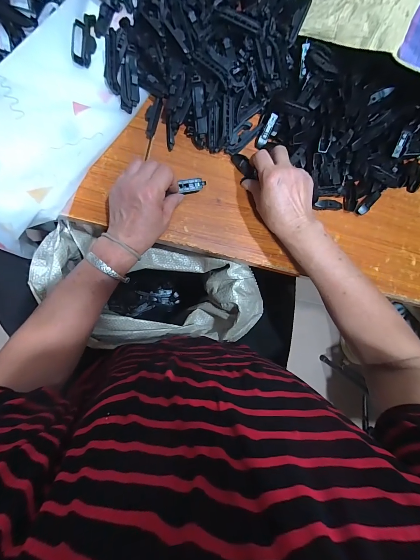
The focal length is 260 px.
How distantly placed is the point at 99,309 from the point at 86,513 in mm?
213

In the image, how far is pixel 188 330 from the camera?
0.497 metres

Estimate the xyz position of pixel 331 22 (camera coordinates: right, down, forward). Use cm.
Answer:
(17.0, -36.1, 36.1)

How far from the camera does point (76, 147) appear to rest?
36.6cm

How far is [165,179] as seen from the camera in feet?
1.082

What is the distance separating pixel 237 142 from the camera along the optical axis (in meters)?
0.413

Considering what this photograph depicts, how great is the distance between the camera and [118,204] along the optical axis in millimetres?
331

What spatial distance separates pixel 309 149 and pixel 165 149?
0.228 meters

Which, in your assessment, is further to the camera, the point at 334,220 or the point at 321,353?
the point at 321,353

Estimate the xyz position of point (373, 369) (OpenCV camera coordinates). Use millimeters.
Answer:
(210, 115, 331)

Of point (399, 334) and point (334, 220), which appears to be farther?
point (334, 220)

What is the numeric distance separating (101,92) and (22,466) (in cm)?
46.3

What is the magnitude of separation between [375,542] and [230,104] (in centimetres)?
48.3

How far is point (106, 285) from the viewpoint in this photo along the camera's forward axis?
32.7 cm

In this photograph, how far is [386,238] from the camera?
0.456 m

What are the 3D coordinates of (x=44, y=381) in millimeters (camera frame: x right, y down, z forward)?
(-184, 113, 287)

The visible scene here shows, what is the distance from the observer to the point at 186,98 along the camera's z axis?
37.5cm

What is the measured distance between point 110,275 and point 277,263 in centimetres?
25.7

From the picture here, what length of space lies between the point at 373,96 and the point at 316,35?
0.431 ft

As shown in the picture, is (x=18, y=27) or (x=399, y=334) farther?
(x=18, y=27)

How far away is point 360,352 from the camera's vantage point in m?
0.336

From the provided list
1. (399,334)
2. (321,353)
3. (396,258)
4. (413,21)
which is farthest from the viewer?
(321,353)

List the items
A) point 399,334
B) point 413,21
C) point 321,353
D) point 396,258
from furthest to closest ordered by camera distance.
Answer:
point 321,353 > point 396,258 > point 413,21 > point 399,334
